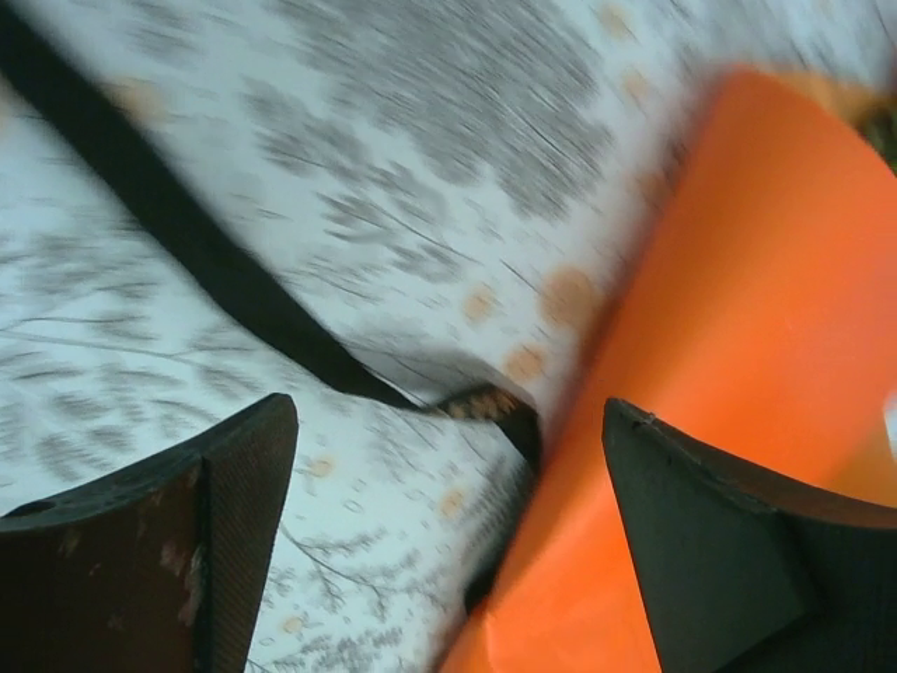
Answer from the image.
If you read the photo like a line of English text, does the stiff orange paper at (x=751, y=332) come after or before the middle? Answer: After
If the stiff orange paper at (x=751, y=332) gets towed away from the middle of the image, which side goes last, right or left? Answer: Left
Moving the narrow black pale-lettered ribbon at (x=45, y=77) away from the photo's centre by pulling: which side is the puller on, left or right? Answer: Left
